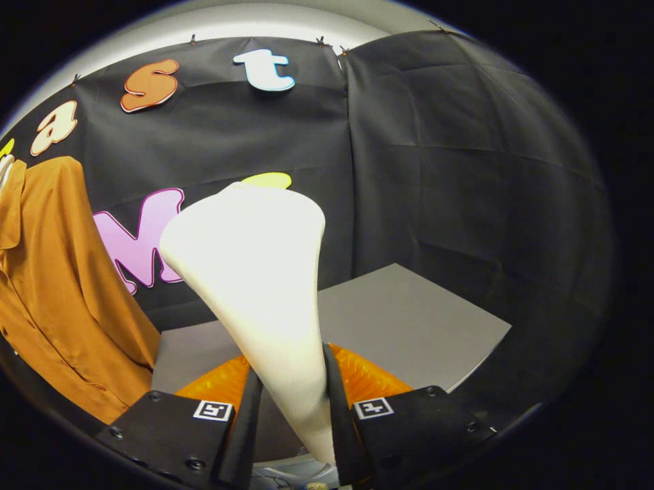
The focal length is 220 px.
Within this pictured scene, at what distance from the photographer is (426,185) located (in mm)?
724

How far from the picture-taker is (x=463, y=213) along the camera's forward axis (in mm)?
643

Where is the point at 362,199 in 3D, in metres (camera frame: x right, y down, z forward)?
(0.150, -0.216, 0.894)

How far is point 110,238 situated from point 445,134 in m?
1.127

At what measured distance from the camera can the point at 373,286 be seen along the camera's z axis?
1.426 ft

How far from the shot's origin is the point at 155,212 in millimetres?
490

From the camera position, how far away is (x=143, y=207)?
0.463 m

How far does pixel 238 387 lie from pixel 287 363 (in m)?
0.029

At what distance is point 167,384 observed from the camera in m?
0.197

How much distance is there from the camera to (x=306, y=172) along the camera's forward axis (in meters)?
0.764

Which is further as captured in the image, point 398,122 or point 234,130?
point 398,122

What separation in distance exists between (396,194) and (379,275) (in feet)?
1.589

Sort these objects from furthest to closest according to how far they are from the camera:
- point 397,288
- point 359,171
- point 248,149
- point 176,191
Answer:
1. point 359,171
2. point 248,149
3. point 176,191
4. point 397,288

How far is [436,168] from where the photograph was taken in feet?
2.209

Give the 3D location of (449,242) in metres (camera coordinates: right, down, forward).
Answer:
(0.440, -0.014, 0.710)

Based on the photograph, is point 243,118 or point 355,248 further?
point 355,248

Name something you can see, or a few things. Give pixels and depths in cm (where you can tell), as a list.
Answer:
- bare grey table [419, 327]: 30.2 cm
- orange shirt [57, 285]

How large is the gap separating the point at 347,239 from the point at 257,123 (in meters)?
0.634
